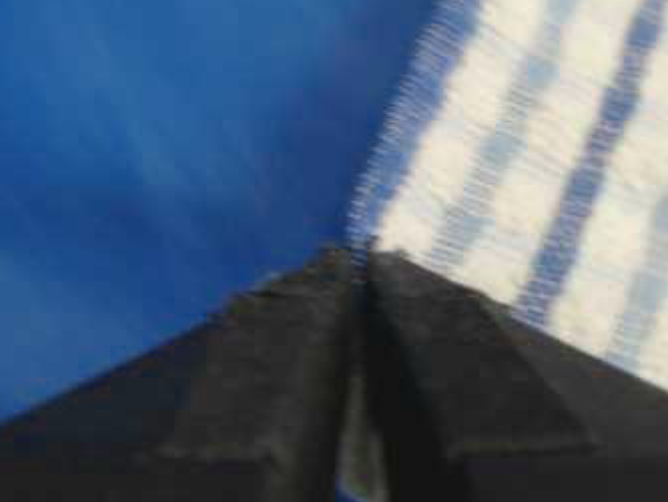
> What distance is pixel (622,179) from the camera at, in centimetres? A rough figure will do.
~18 centimetres.
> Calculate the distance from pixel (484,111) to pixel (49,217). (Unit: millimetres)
~64 millimetres.
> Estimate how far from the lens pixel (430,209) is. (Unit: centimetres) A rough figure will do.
~18 centimetres.
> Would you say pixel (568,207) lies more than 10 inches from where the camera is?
No.
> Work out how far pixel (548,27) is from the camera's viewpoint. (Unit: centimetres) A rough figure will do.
~18 centimetres.
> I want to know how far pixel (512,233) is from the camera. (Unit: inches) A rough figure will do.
~7 inches.
